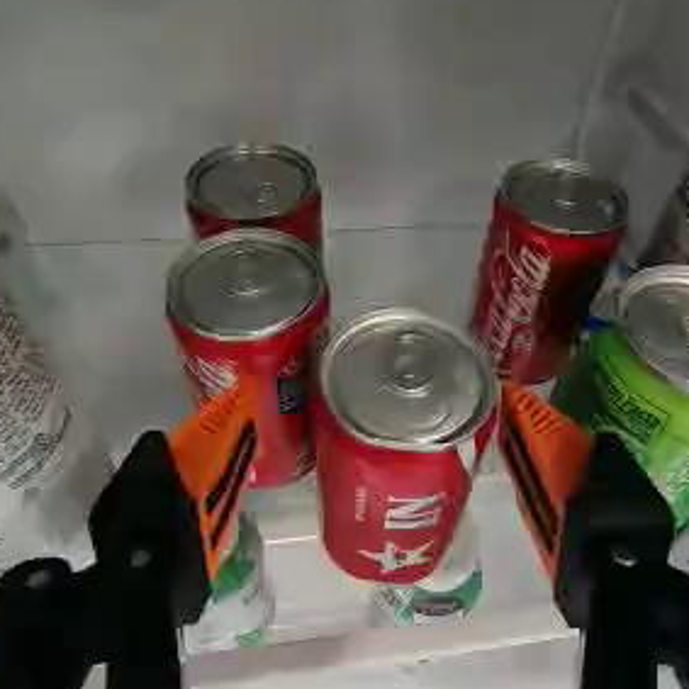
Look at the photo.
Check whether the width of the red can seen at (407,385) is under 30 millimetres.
no
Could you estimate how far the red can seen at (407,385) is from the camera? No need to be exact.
7 inches
